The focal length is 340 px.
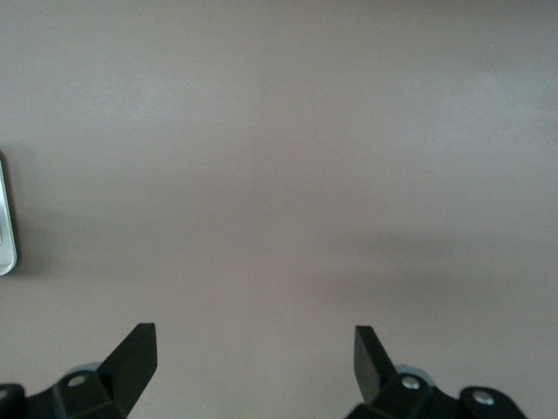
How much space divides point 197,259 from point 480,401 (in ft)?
1.683

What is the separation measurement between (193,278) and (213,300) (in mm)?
52

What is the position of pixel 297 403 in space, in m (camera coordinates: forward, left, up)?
(0.615, -0.030, -0.354)

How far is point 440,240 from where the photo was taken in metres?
0.566

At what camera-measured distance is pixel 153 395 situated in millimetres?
610

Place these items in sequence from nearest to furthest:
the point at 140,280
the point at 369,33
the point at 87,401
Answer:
the point at 87,401 → the point at 369,33 → the point at 140,280

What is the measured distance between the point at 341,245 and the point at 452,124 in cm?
26.3

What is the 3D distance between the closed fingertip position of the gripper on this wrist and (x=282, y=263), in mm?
407

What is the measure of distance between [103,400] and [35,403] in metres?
0.022

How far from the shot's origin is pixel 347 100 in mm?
527

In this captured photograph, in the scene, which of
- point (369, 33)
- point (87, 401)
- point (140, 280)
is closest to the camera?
point (87, 401)

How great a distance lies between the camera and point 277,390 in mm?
610

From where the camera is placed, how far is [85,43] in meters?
0.508

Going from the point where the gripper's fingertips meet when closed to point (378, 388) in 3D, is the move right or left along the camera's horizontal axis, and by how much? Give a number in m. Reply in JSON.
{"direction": "right", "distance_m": 0.044}

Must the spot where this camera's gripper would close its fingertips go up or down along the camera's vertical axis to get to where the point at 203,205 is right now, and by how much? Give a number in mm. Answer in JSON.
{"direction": "up", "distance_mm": 68}

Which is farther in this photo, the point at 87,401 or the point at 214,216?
the point at 214,216

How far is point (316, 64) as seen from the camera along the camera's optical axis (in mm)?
517

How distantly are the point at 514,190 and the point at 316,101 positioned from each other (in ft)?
1.178

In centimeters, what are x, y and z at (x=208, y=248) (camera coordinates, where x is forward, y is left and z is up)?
(56.4, 12.1, -6.3)

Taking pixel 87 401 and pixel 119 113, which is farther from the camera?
pixel 119 113

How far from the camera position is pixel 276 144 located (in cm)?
53.7

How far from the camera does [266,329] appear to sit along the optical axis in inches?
23.22

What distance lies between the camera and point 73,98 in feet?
1.709

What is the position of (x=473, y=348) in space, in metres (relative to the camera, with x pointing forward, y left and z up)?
(0.600, -0.346, -0.248)

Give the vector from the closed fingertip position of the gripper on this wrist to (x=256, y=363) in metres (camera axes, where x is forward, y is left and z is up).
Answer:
(0.437, 0.033, -0.213)

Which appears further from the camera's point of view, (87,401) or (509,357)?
(509,357)

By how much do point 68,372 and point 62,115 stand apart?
17.59 inches
